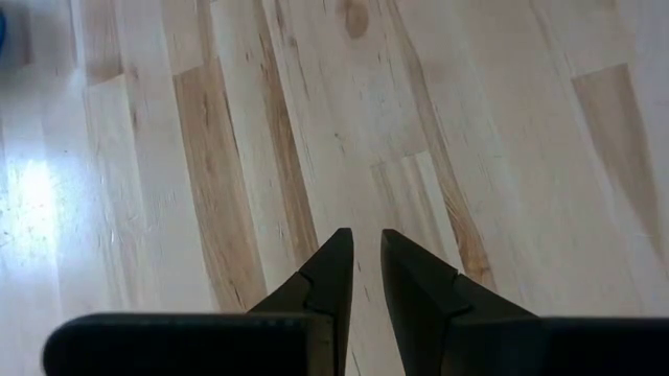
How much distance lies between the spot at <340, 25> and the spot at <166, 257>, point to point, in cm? 21.9 cm
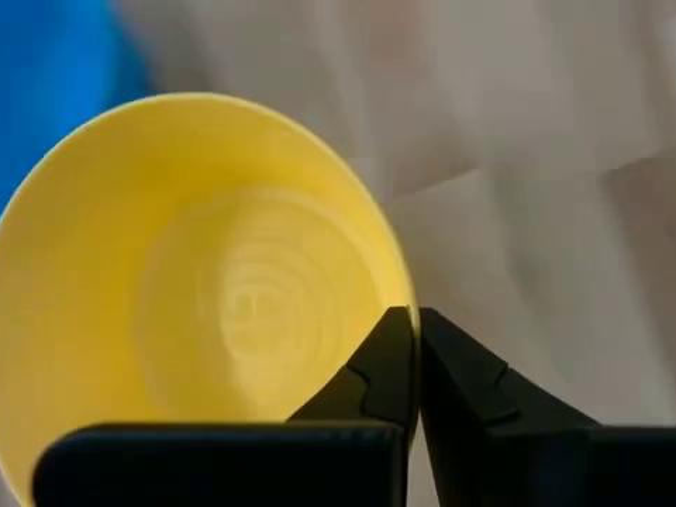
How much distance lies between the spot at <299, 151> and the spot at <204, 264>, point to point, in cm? 5.6 cm
